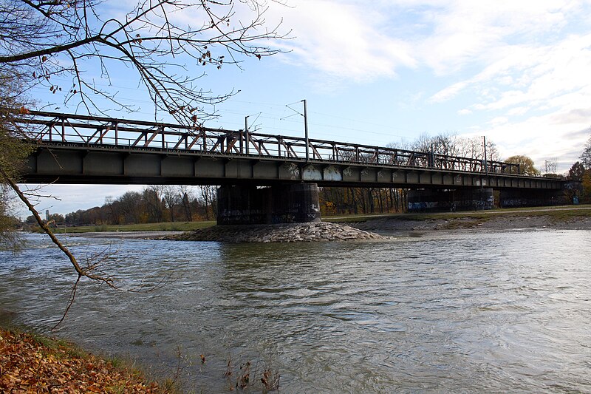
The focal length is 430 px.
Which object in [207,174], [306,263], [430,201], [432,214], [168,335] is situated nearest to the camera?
[168,335]

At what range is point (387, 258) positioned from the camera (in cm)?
2272

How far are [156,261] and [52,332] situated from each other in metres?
17.3

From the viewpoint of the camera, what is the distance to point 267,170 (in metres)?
42.0

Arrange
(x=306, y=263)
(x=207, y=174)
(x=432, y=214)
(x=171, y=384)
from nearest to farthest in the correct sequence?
(x=171, y=384) → (x=306, y=263) → (x=207, y=174) → (x=432, y=214)

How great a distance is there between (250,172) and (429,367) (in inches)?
1365

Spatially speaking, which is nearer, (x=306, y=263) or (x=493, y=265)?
(x=493, y=265)

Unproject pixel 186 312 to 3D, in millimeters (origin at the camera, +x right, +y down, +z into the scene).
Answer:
(-2913, 3081, 11445)

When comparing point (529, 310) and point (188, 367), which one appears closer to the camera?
point (188, 367)

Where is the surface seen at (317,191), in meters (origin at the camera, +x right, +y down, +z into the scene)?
(2.33, -0.55, 45.75)

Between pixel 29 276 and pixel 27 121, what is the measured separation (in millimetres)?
16506

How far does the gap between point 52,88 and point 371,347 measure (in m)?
6.73

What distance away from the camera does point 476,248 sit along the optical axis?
26.4 m

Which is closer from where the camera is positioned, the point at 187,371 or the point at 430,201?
the point at 187,371

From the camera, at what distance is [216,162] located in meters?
38.4

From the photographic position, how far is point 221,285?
15.9 meters

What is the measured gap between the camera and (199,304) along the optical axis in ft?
41.0

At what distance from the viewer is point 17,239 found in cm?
2961

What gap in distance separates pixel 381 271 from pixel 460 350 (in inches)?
400

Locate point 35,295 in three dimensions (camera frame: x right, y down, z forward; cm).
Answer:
(-897, 339, 1478)

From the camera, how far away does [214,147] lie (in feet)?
21.9

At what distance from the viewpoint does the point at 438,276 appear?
51.4 feet

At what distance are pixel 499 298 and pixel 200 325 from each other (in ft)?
26.0
